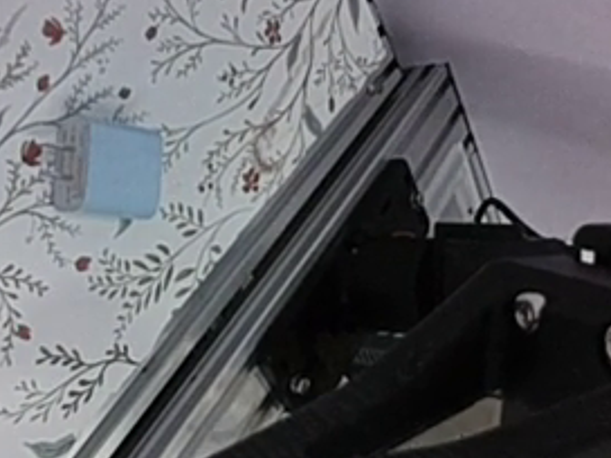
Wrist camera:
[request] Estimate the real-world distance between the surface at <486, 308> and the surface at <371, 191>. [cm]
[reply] 40.6
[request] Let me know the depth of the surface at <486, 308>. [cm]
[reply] 12.2
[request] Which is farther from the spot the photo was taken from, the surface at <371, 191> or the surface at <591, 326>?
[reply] surface at <371, 191>
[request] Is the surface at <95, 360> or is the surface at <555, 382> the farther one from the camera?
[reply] surface at <95, 360>
